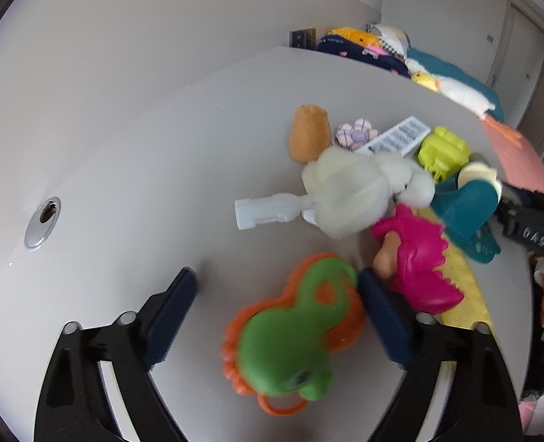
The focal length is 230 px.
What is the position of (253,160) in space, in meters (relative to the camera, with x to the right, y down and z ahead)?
(-0.015, -0.048, 0.175)

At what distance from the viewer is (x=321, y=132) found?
0.144m

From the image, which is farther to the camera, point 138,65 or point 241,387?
point 138,65

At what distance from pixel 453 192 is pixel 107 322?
247mm

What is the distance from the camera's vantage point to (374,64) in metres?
0.437

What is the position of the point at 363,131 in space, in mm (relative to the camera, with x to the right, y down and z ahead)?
(80, -79, 177)

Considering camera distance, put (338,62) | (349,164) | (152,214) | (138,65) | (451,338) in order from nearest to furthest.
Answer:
(451,338) < (349,164) < (152,214) < (138,65) < (338,62)

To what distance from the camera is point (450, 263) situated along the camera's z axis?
107 millimetres

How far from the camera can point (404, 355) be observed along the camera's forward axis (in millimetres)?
58

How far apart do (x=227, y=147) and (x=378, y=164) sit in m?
0.128

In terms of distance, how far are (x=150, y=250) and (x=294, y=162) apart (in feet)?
0.403

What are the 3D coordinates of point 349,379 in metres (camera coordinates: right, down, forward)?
(0.038, 0.079, 0.088)

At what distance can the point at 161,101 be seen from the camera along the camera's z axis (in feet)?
0.828

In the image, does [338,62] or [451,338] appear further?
[338,62]

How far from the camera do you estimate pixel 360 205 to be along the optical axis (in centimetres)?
9.7

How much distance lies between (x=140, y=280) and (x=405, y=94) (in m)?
0.427

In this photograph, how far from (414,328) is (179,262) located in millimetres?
123

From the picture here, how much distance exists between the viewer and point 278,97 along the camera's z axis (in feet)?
0.803

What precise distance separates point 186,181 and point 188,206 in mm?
25

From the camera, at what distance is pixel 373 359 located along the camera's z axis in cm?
9.3

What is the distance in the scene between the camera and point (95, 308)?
0.338ft

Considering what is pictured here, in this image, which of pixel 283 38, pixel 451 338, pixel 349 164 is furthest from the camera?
pixel 283 38

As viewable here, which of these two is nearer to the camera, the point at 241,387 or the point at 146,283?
the point at 241,387
